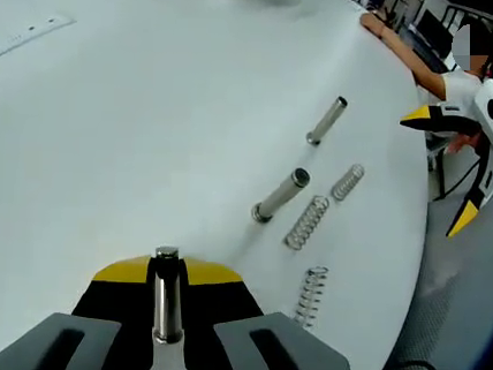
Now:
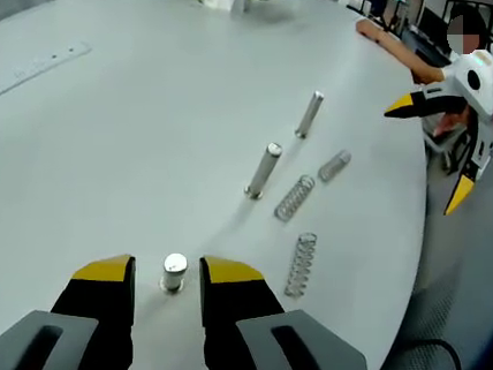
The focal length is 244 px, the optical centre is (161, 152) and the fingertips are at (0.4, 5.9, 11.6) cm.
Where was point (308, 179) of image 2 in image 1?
[322, 200]
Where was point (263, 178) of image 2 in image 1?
[278, 202]
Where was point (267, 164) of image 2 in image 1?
[288, 191]
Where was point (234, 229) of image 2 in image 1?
[242, 255]
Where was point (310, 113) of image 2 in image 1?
[328, 119]
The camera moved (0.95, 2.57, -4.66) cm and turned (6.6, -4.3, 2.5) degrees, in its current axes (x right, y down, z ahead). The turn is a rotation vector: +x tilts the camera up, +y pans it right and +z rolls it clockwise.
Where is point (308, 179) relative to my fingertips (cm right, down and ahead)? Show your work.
Same point in image 1: (322, 200)
Lens distortion: too large to triangulate
Depth by eye ≈ 20.2 cm
Right of the camera ≈ 14.0 cm
Down from the camera ≈ 2.5 cm
From the fingertips = (right, down, depth) − fingertips = (14.0, 2.5, 20.2) − (0.4, 5.9, 11.6) = (13.6, -3.4, 8.6) cm
Would closing now pinch that exact spot? no
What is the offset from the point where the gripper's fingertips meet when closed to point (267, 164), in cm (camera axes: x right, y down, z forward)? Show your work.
Same point in image 1: (288, 191)
Lens distortion: too large to triangulate
Depth by eye ≈ 16.6 cm
Right of the camera ≈ 7.8 cm
Down from the camera ≈ 0.8 cm
From the fingertips = (right, down, depth) − fingertips = (7.8, 0.8, 16.6) − (0.4, 5.9, 11.6) = (7.4, -5.1, 5.0) cm
Would closing now pinch that exact spot? no
